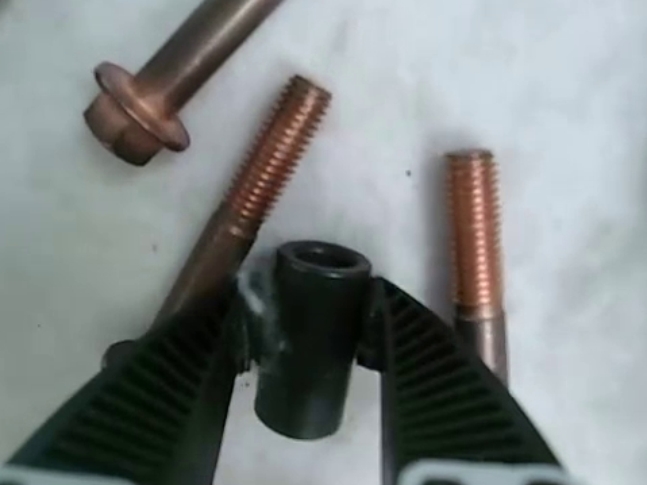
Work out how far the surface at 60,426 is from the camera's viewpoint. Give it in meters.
0.089

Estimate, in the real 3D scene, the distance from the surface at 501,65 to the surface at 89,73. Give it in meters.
0.082

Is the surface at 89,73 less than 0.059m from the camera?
No.

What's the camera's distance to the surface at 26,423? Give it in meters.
0.145

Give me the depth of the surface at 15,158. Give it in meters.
0.129

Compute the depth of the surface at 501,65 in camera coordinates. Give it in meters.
0.116

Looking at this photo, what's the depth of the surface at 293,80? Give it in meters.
0.117

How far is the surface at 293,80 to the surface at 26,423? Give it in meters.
0.103

